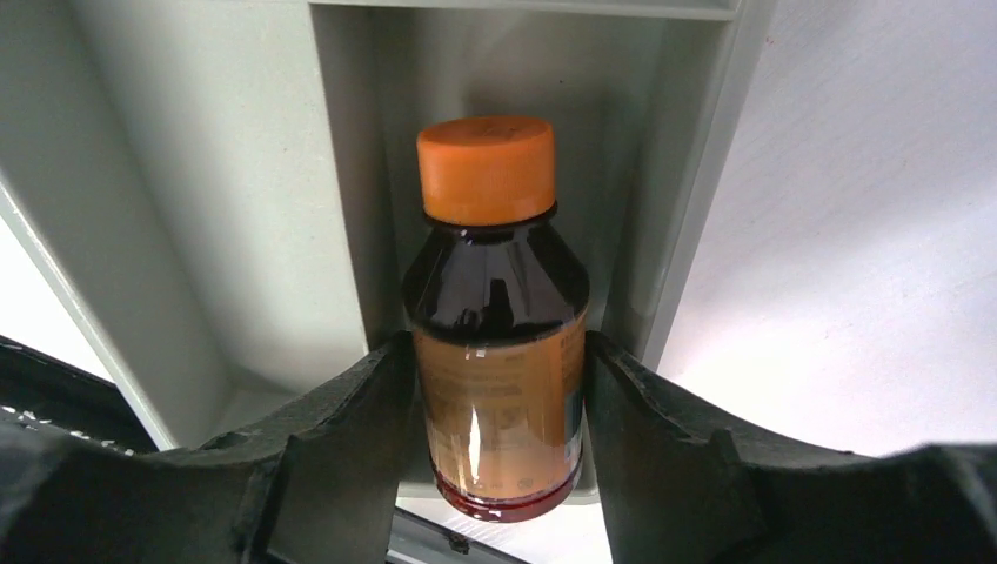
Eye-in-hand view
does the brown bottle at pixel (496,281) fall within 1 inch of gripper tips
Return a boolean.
false

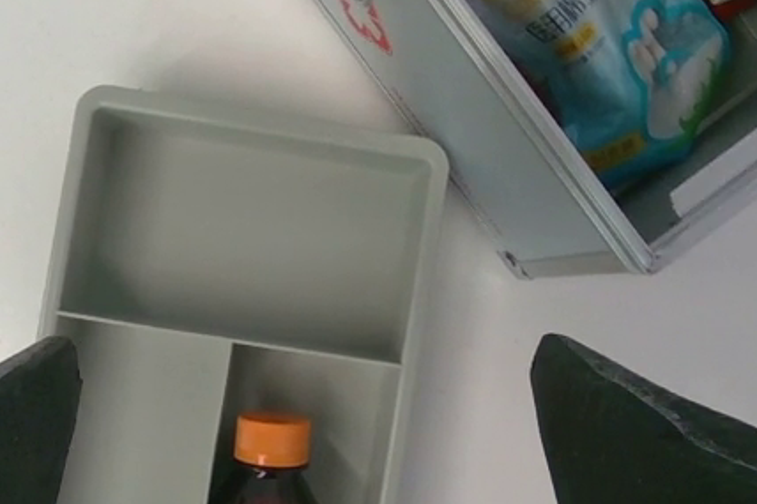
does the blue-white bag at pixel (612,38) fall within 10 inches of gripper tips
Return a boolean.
true

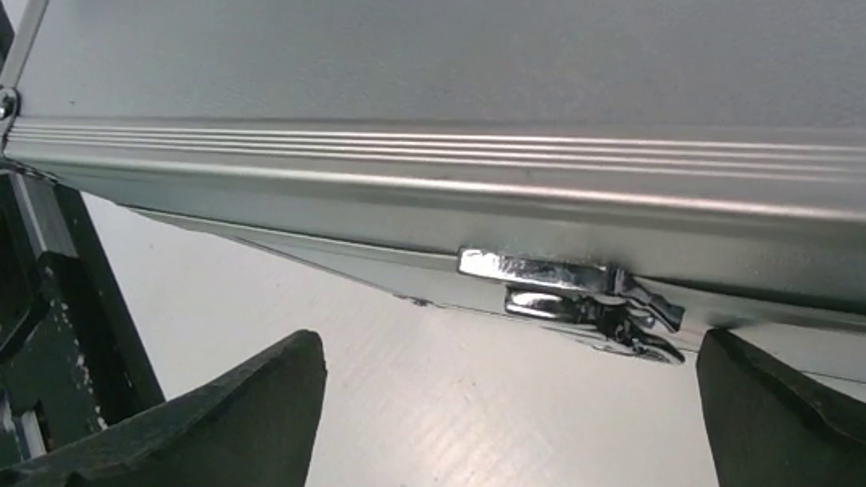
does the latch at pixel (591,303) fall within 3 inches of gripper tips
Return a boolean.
true

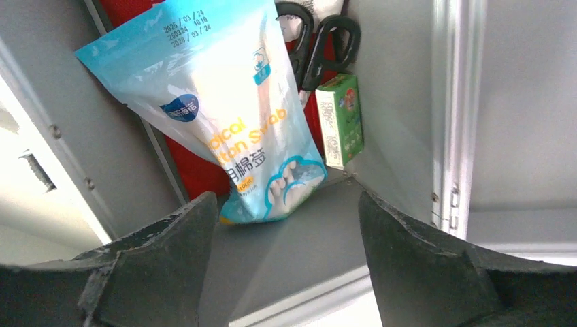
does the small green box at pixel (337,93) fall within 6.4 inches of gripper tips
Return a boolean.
true

